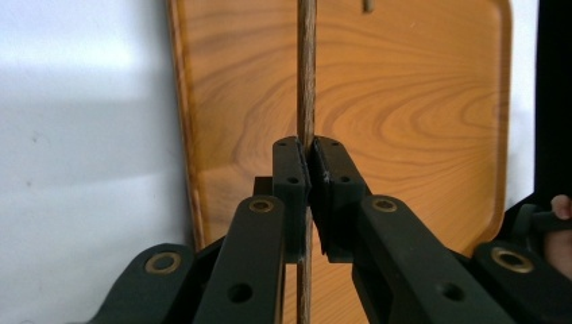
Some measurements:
- Can you tell me whether the spot at column 385, row 95 or the spot at column 511, row 132 is closer to the camera?
- The spot at column 385, row 95
- Using depth, how far is the spot at column 124, row 126 from the spot at column 126, row 38?
- 3.0 centimetres
- Along the viewing direction, how far away is the spot at column 126, row 38?
- 10.0 centimetres
- What's the z-distance of the spot at column 111, row 243 from the camera?
- 10.1 centimetres
- Can you tell if the spot at column 418, row 122 is closer to the camera than the spot at column 308, row 127?
- No
- How far from the camera would you say the spot at column 124, row 126 is?
- 10.2 centimetres
- Judging from the image, how far is the spot at column 418, row 122 from the spot at column 308, row 127?
- 15.9 centimetres
